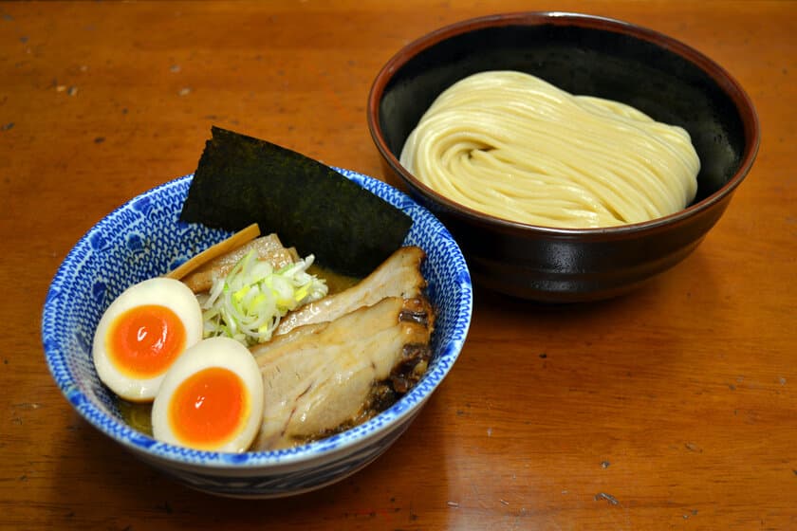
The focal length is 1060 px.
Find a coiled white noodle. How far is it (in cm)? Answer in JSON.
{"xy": [548, 154], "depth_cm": 52.1}
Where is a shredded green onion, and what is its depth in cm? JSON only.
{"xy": [258, 298], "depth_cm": 45.4}
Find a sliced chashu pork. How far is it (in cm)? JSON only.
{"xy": [337, 369], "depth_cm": 42.0}
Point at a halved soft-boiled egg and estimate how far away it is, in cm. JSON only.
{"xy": [145, 336], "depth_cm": 43.0}
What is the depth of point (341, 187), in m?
0.471
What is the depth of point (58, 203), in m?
0.564
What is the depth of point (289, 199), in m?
0.480
